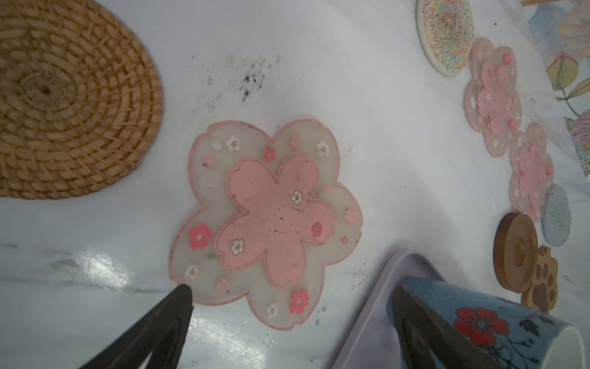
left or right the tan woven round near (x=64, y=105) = left
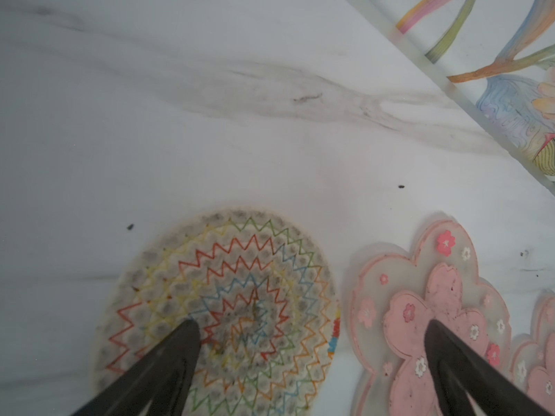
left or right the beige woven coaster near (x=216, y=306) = left
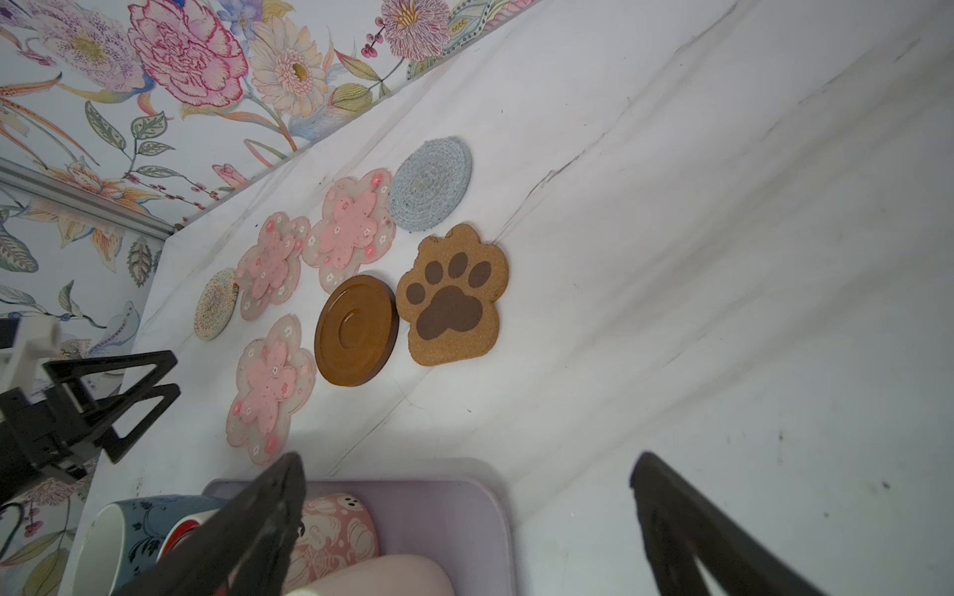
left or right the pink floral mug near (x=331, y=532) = left
